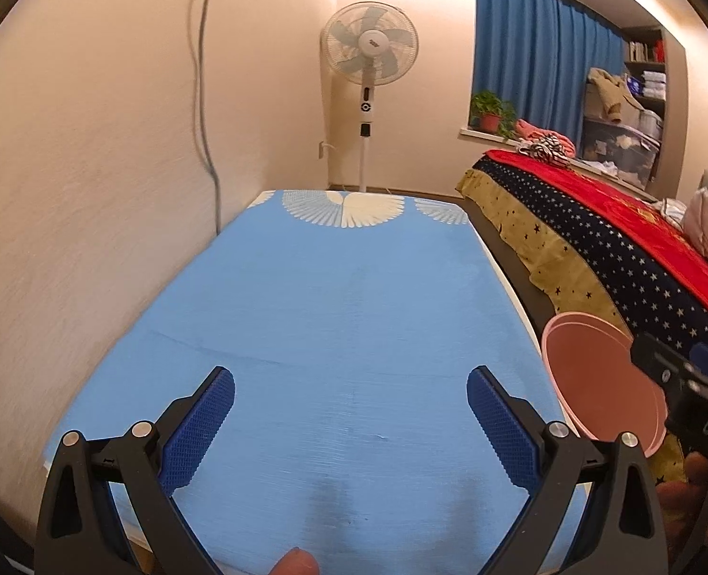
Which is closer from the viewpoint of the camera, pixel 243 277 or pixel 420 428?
pixel 420 428

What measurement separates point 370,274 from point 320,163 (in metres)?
1.13

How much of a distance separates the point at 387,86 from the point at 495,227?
3.291ft

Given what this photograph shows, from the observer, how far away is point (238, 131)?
47.5cm

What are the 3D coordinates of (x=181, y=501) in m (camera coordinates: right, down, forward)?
(-0.120, 0.150, 0.137)

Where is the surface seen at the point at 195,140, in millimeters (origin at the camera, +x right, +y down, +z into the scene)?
(-237, -220, 351)

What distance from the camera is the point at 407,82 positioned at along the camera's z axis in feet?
4.21

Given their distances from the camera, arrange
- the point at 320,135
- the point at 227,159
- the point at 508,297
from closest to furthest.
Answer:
the point at 508,297
the point at 227,159
the point at 320,135

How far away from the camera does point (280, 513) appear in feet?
0.48

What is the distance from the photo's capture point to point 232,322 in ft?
0.98

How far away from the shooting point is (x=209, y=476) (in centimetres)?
16.0

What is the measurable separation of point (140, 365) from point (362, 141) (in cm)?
138.1

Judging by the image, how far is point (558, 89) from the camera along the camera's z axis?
1.55m

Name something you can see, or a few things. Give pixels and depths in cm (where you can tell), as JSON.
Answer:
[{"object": "blue table cloth", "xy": [342, 309], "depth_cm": 33.0}, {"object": "wall", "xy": [90, 190]}, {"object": "bin", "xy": [598, 385]}]

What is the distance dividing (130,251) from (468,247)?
48.7 cm

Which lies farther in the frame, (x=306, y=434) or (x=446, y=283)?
(x=446, y=283)

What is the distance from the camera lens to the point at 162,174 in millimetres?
296

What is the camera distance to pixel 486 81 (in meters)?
1.66
